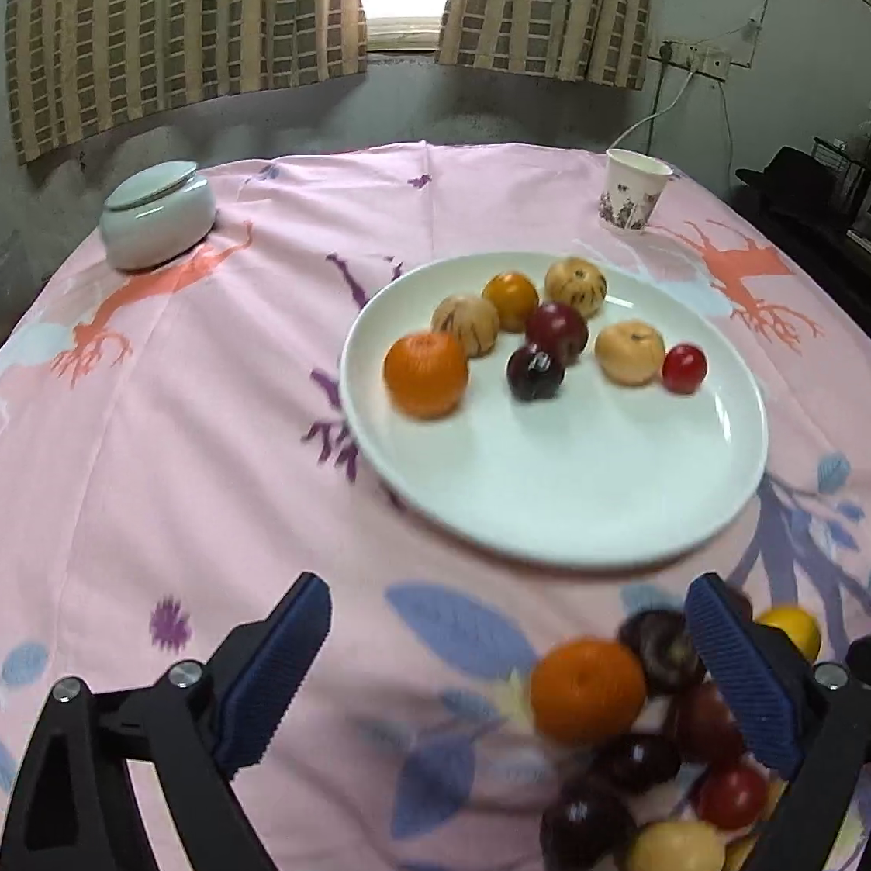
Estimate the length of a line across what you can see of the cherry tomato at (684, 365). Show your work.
Physical size ≈ 3.3 cm
Opposite edges: (684, 343), (684, 394)
Size in the image = 394 − 343 = 51 px
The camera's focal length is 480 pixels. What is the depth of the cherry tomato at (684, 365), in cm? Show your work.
Distance from the camera = focal length × physical size ÷ size in the image = 480 × 3.3 ÷ 51 = 31.1 cm
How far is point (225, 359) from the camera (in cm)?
28.6
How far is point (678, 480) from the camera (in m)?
0.258
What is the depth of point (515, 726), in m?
0.171
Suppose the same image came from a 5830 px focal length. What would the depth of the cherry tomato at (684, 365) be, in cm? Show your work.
Distance from the camera = focal length × physical size ÷ size in the image = 5830 × 3.3 ÷ 51 = 377.2 cm
